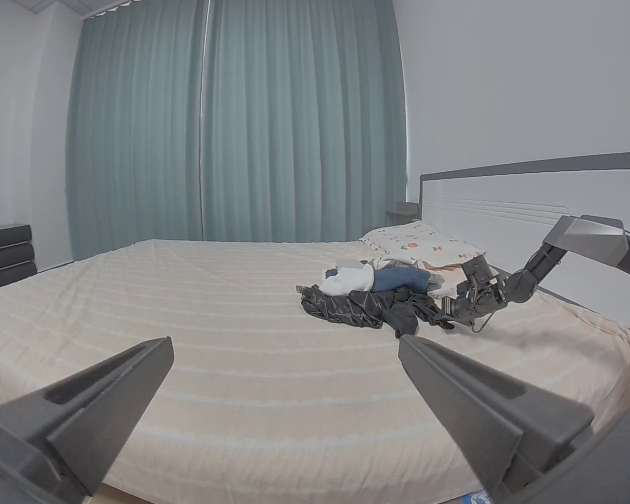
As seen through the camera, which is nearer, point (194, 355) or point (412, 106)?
point (194, 355)

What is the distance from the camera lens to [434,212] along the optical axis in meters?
1.467

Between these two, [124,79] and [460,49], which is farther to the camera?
[124,79]

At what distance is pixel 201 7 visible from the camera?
143.9 cm

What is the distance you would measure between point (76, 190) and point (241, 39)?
2.213 meters

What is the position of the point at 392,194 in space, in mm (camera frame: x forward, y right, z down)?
(2000, 653, -467)

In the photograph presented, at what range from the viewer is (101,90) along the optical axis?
5.062ft

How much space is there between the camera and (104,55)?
144.1 centimetres

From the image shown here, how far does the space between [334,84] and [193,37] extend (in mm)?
1356

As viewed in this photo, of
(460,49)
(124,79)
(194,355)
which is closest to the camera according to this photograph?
(194,355)

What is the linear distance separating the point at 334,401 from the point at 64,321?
28.02 inches

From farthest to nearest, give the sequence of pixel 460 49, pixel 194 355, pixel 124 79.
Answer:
pixel 124 79, pixel 460 49, pixel 194 355

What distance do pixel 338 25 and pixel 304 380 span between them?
2.449 meters

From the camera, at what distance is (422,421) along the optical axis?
0.338 metres

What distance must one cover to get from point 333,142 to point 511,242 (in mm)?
1444

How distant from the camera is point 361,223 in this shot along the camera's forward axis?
2.032 meters

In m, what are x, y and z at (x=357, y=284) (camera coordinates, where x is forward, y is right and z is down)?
(0.729, 0.125, 0.097)

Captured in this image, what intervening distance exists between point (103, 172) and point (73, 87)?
3.681 ft

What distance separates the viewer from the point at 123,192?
1817 mm

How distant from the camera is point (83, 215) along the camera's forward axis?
6.006 feet

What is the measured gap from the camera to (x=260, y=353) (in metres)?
0.510

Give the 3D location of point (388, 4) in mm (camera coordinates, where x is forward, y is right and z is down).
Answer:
(1538, 759, -2188)
